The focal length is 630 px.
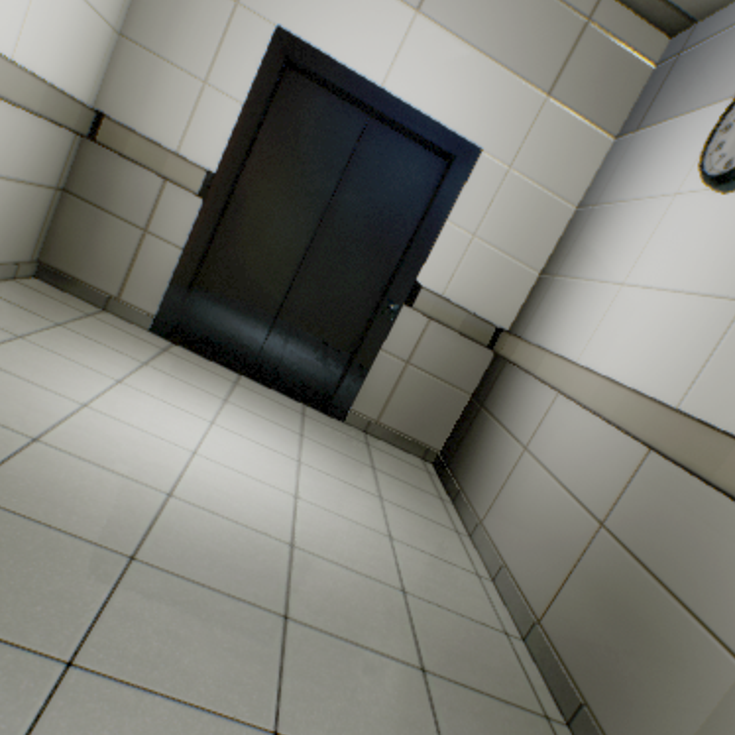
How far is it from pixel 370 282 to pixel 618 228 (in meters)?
1.71

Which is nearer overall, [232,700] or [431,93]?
[232,700]

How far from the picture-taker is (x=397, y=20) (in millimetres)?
4266

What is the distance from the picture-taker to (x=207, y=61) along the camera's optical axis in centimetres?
423

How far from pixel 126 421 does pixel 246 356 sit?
1.91 m

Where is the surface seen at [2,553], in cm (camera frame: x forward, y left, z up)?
(160, 94, -49)

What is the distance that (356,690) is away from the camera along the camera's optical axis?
1.72 metres

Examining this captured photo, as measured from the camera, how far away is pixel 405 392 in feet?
15.4

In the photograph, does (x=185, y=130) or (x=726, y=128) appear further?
(x=185, y=130)

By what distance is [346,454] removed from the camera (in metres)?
3.94

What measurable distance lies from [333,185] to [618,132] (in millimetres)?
1979

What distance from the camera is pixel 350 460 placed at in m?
3.86

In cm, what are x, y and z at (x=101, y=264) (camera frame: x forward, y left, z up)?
(439, 179, 66)

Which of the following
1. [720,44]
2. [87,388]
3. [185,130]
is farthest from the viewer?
[185,130]

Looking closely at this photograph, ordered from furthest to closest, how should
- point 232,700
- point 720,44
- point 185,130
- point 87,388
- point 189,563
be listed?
point 185,130 > point 720,44 > point 87,388 > point 189,563 > point 232,700

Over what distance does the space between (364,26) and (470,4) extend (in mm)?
689

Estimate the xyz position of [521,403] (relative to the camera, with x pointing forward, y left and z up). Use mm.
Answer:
(3807, -943, -242)

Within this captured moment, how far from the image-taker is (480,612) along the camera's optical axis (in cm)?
264

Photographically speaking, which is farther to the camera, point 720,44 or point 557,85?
point 557,85

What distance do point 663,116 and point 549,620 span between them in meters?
3.05

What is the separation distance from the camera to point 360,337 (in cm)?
472

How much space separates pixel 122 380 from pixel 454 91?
283cm

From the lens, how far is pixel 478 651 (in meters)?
2.29
